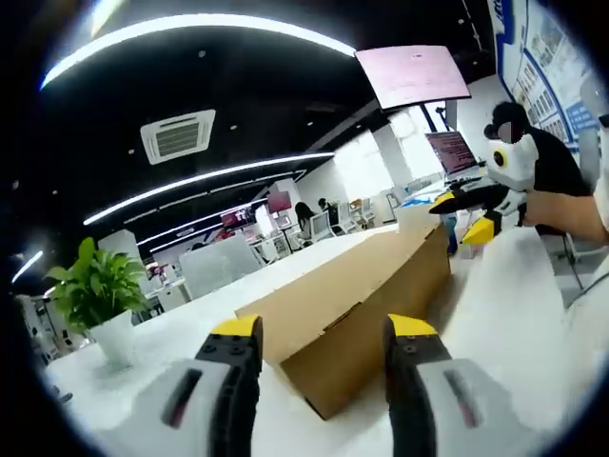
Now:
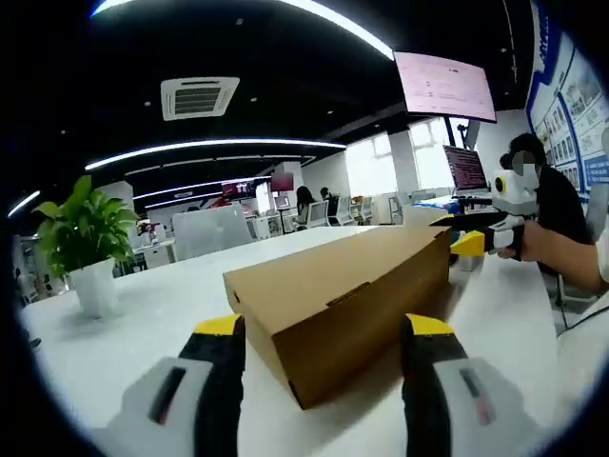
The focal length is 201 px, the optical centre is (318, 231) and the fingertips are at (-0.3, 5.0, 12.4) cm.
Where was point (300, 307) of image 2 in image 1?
[307, 329]
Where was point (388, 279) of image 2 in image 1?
[384, 291]
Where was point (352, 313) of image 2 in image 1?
[353, 329]
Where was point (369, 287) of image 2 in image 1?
[362, 305]
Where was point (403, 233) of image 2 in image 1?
[399, 236]
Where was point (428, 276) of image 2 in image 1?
[428, 274]
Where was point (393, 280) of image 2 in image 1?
[390, 290]
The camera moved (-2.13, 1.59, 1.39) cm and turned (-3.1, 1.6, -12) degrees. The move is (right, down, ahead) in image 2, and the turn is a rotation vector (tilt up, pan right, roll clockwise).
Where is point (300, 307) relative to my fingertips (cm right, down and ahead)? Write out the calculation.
In image 1: (307, 329)
Lens distortion: too large to triangulate
Depth by eye: about 12.4 cm
Right of the camera: about -1.2 cm
Down from the camera: about 4.9 cm
Offset = (right, down, depth) - fingertips = (-1.2, 4.9, 12.4) - (-0.3, 5.0, 12.4) = (-0.9, -0.1, 0.0) cm
Between the fingers? yes
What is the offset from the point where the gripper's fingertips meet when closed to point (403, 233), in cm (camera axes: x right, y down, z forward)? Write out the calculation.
In image 1: (399, 236)
Lens distortion: too large to triangulate
Depth by eye: about 27.4 cm
Right of the camera: about 12.4 cm
Down from the camera: about 0.4 cm
Offset = (right, down, depth) - fingertips = (12.4, 0.4, 27.4) - (-0.3, 5.0, 12.4) = (12.7, -4.6, 15.0) cm
Between the fingers? no
